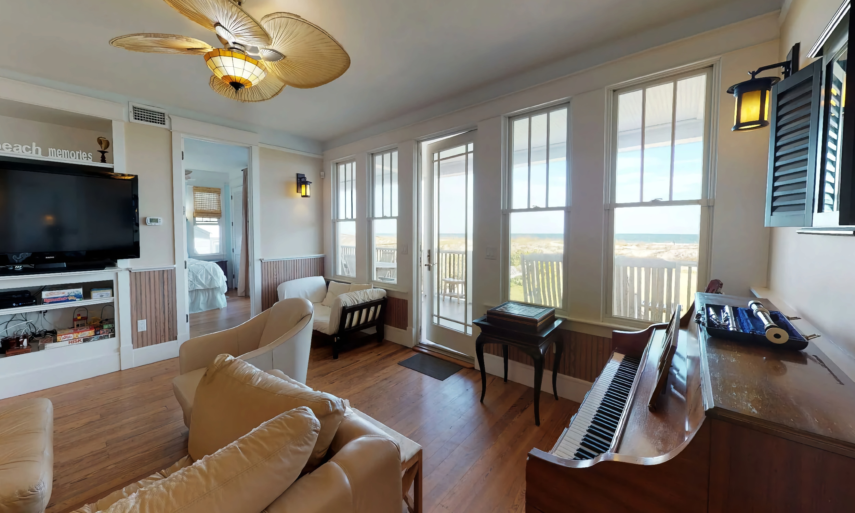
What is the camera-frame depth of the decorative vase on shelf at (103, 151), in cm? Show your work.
Edge pixels: (102, 136), (104, 163)
Real size parallel to the image plane ≈ 25.9 cm
Size in pixels = √((104 − 102)² + (163 − 136)²) = 27 px
Focal length ≈ 320 px
Distance from the camera = focal length × real size / size in pixels = 320 × 25.9 / 27 = 307.0 cm
